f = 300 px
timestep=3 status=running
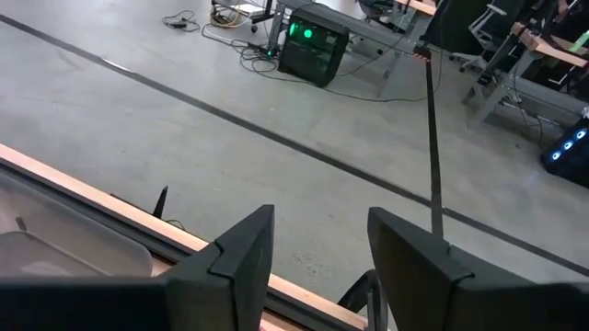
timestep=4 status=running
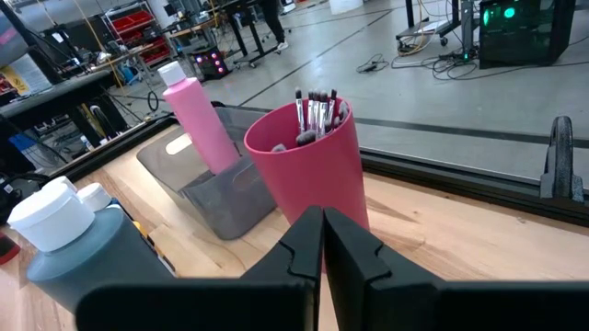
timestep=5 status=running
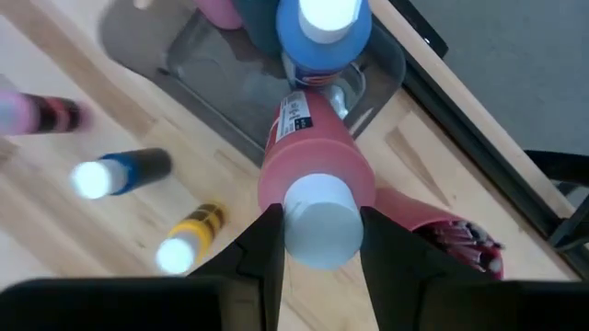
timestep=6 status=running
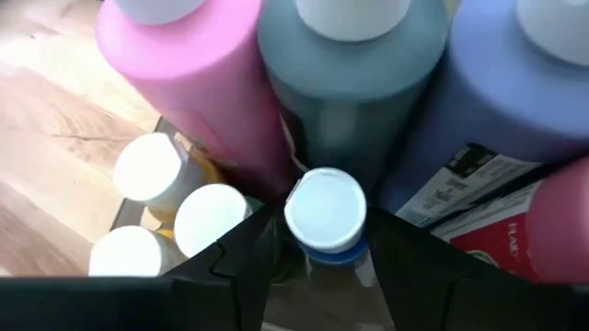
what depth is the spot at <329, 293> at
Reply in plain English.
About 0.18 meters from the camera.
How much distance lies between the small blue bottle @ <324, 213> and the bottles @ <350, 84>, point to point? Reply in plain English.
About 0.04 meters, straight-line.
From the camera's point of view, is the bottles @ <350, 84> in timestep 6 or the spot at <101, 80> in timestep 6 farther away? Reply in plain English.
That would be the spot at <101, 80> in timestep 6.
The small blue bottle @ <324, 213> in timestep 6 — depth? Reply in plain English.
Around 0.09 meters.
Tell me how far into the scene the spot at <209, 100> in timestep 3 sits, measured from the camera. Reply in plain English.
Estimated at 2.05 meters.
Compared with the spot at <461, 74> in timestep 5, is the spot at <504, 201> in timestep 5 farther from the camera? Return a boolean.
False
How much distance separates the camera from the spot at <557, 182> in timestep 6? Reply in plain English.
Approximately 0.07 meters.
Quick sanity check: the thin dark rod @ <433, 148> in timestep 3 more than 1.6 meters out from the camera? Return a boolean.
True
